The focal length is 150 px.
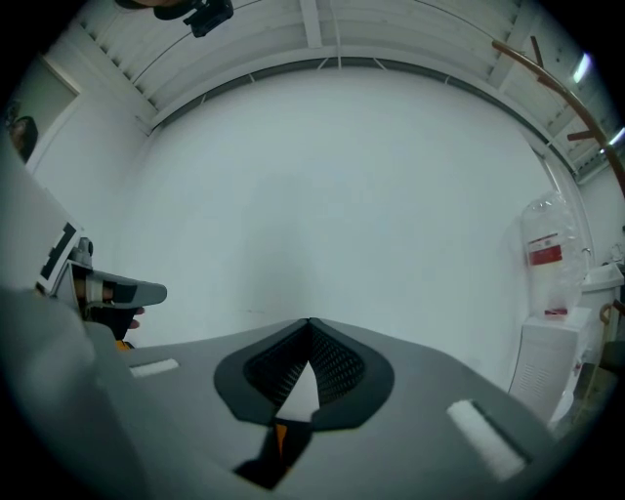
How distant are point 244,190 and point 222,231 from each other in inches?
6.58

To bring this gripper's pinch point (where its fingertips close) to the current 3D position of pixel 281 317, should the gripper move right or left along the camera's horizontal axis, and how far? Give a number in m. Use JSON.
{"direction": "left", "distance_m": 0.077}

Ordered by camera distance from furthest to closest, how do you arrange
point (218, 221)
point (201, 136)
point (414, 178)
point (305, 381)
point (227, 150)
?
point (201, 136)
point (227, 150)
point (218, 221)
point (414, 178)
point (305, 381)

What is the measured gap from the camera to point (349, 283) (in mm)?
372

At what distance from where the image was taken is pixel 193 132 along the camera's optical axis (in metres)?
0.699

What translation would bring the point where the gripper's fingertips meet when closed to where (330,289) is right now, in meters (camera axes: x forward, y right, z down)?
(0.268, 0.054, 0.055)

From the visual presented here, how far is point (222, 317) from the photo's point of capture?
0.394 m

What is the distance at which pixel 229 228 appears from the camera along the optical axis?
18.09 inches

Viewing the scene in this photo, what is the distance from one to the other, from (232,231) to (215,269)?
137 mm

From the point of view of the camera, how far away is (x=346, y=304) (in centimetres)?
36.1

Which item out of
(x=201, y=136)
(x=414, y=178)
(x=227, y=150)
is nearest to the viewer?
(x=414, y=178)

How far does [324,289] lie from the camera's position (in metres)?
0.377

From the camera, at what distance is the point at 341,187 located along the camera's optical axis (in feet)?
1.437

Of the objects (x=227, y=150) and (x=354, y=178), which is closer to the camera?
(x=354, y=178)

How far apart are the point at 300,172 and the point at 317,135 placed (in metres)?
0.208

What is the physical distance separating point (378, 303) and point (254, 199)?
49.5cm

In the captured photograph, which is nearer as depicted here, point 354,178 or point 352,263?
point 352,263

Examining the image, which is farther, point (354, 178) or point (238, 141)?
point (238, 141)

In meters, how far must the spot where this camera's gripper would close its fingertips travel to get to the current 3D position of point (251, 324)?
0.361

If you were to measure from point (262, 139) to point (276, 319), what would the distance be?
28.03 inches

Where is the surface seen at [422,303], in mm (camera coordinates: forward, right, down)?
(332, 297, 149)

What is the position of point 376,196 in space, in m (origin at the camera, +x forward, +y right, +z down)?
(0.416, 0.194, -0.157)

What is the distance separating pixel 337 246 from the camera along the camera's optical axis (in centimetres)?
39.8

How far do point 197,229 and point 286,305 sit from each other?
1.458ft

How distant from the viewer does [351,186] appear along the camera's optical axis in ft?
1.425

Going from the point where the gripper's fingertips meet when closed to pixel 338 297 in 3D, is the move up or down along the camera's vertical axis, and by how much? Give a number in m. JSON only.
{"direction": "down", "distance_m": 0.074}

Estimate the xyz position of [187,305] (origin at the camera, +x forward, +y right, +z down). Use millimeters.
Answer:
(418, -449, 205)
